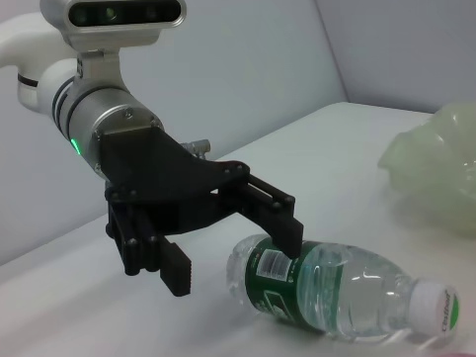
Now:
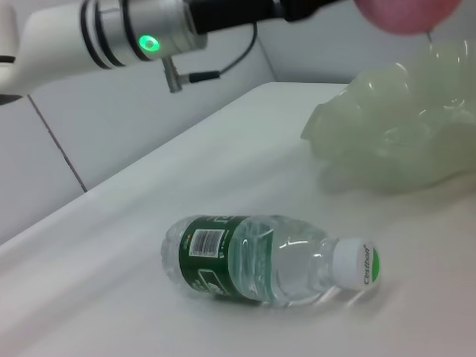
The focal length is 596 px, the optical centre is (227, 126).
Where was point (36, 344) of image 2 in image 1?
[93, 340]
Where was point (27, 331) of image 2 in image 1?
[85, 326]
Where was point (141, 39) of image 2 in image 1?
moved
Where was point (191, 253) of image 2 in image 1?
[258, 273]
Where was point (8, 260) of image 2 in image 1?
[71, 251]
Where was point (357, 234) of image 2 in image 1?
[435, 275]
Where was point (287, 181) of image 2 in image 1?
[358, 208]
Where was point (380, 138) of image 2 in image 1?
[461, 176]
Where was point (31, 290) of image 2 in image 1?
[91, 284]
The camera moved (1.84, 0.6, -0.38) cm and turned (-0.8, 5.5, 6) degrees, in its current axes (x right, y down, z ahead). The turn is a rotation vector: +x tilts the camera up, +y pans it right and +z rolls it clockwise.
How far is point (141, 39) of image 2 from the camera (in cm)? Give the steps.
In image 1: it moved, so can't triangulate
Depth ≈ 45.6 cm
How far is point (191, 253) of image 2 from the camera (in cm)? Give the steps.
In image 1: (258, 273)
Lens distortion: small
Corrected for the turn = (258, 273) rotated by (0.8, -5.5, -6) degrees = (216, 263)
Parallax in x = 216 - 191 = 25 px
Pixels from centre = 216 - 227 = -11 px
Depth = (focal length * move right - pixels from centre * move ahead) / parallax = (596 * 1.84 - (-11) * (-0.38)) / 25 = (1096.64 - 4.18) / 25 = 1092.46 / 25 = 43.7 cm
